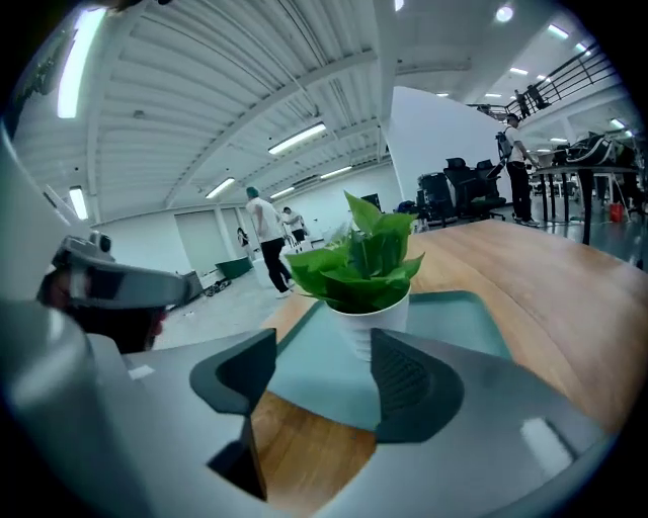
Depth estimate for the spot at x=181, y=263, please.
3.51 m
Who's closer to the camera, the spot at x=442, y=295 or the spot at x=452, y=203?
the spot at x=442, y=295
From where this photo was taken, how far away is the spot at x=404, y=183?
2.71 m
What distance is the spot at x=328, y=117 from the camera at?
2.40 m
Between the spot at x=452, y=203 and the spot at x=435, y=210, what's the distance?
1.84 m
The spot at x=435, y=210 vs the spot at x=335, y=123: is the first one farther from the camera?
no
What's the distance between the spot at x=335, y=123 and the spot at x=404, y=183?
1.95 m
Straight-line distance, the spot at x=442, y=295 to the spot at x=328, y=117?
3.55 m
